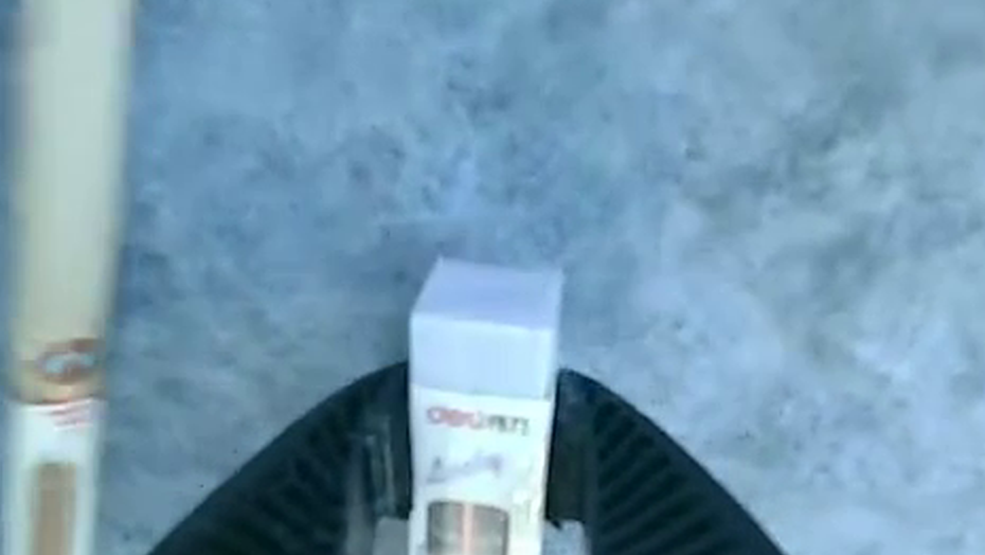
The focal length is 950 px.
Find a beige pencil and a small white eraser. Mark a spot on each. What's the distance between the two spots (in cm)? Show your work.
Beige pencil: at (73, 90), depth ~ 10.9 cm
Small white eraser: at (484, 344), depth ~ 10.8 cm
Offset across the image ~ 5.5 cm
Depth offset = 10.9 - 10.8 = 0.1 cm
Total distance = sqrt(offset across the image**2 + depth offset**2) = sqrt(5.5**2 + 0.1**2) = 5.5 cm
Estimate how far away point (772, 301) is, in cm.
12.5
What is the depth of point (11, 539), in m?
0.14
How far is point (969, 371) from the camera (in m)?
0.13
